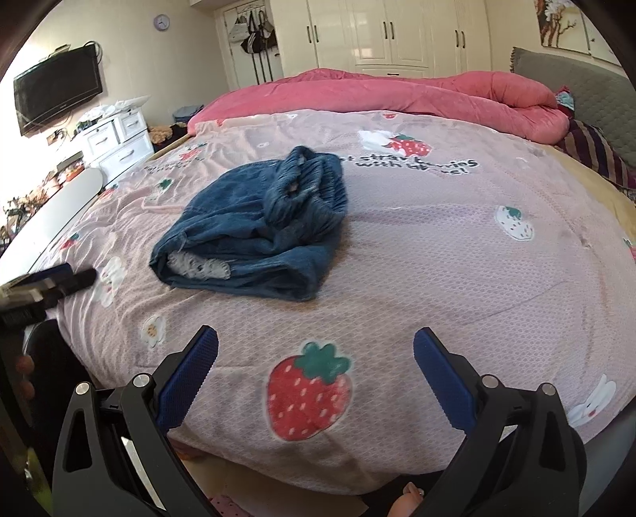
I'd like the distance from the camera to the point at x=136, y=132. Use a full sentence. Along the camera's viewing axis, the point at x=136, y=132 is 1178 millimetres out.
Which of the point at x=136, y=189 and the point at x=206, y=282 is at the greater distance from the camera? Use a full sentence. Of the point at x=136, y=189 and the point at x=206, y=282, the one with the larger depth is the point at x=136, y=189.
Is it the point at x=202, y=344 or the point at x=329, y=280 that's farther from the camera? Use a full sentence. Between the point at x=202, y=344 and the point at x=329, y=280, the one lying at greater depth is the point at x=329, y=280.
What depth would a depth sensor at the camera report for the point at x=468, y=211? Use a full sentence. The point at x=468, y=211 has a depth from the camera of 229 millimetres.
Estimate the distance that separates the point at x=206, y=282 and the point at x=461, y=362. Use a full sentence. The Euclidean distance from the point at x=206, y=282 to the point at x=461, y=362 measures 200 millimetres.
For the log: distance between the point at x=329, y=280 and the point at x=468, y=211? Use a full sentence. Going straight from the point at x=329, y=280 to the point at x=468, y=211 covers 178 millimetres.
